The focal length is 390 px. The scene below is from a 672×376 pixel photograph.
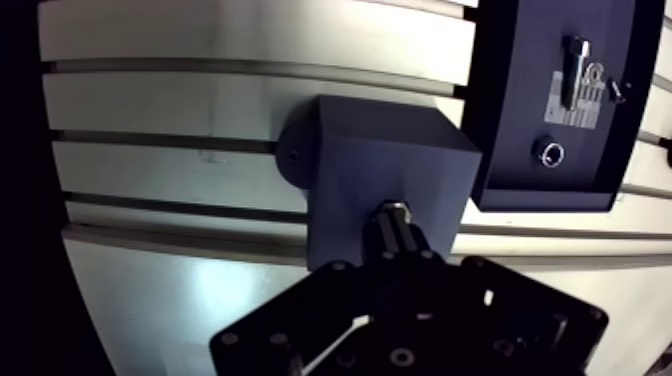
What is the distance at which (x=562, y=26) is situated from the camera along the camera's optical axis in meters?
0.192

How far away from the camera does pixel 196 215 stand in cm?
25.9

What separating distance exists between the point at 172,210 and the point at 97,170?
63 millimetres

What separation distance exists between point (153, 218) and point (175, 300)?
7.0 cm

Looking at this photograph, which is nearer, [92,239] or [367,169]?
[367,169]

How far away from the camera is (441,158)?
167 mm

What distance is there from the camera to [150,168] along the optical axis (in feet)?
0.784

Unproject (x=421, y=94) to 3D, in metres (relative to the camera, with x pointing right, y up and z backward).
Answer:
(0.061, 0.059, -0.222)

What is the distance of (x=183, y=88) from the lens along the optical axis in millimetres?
214

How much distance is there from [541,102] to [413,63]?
0.092 meters

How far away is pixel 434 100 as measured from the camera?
0.737ft

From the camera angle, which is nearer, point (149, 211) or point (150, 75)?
point (150, 75)

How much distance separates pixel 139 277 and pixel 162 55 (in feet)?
0.549

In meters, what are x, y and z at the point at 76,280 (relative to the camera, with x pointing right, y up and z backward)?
(-0.209, -0.076, -0.273)

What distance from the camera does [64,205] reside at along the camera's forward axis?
0.823 feet

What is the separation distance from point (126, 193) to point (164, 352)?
163 mm

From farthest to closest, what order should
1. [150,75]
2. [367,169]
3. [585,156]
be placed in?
[585,156] > [150,75] > [367,169]

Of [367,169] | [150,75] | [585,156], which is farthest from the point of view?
[585,156]

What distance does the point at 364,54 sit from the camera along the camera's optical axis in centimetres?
21.0

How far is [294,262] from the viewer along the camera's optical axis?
10.52 inches

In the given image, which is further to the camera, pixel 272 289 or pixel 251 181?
pixel 272 289

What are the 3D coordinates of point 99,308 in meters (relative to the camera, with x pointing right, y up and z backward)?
(-0.195, -0.102, -0.285)

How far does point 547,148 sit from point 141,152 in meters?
0.269
